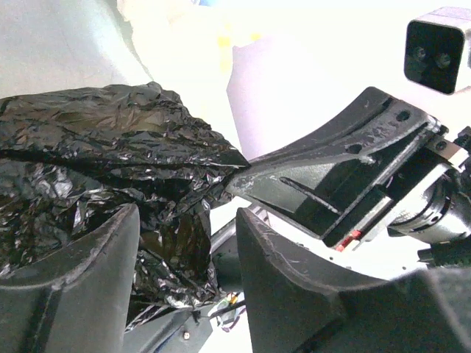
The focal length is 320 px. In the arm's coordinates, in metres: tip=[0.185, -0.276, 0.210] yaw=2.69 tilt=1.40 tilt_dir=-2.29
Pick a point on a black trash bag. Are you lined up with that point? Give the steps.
Black trash bag: pixel (8, 173)
Where the gripper would land if it went straight down: (62, 236)
Gap right in the image ≈ -0.057 m
Gap up in the image ≈ 0.016 m
Image right, in the arm's axes = (cos(yaw), sin(yaw)) = (cos(2.69), sin(2.69)) = (-0.900, 0.436)
Image up, in the arm's axes = (-sin(yaw), cos(yaw)) = (-0.436, -0.900)
Move = gap right · image right + gap up · image up = -0.057 · (-0.900, 0.436) + 0.016 · (-0.436, -0.900) = (0.044, -0.039) m
New position = tip + move = (0.185, -0.276) + (0.044, -0.039) = (0.229, -0.315) m
Length of the move = √(0.044² + (-0.039)²) = 0.059 m
Lined up (within 0.02 m)? 0.059 ≥ 0.02, so no
